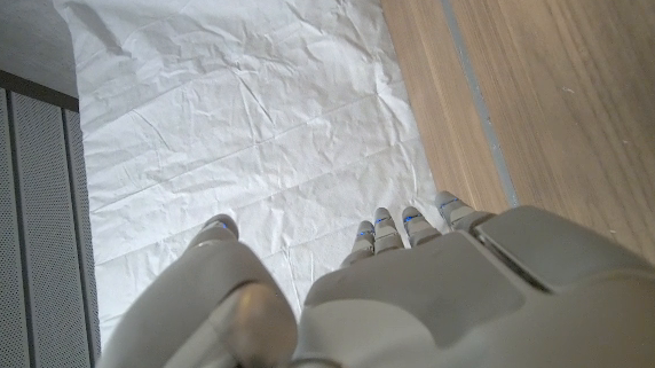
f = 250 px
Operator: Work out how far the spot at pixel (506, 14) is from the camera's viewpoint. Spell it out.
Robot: one hundred eighty-nine millimetres
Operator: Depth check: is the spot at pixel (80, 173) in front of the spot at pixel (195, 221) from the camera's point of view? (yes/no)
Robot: no
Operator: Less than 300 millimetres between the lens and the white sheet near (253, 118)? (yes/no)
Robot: no
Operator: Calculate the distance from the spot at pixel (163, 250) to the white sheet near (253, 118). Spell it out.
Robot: three hundred fifty-seven millimetres
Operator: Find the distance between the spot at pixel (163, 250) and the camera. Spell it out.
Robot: six hundred ten millimetres
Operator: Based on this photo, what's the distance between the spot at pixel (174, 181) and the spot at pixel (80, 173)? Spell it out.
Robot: one thousand one hundred ninety-six millimetres
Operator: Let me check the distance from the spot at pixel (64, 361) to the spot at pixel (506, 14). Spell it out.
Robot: one thousand seven hundred forty-seven millimetres
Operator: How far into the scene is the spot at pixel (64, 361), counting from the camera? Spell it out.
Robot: one thousand one hundred two millimetres
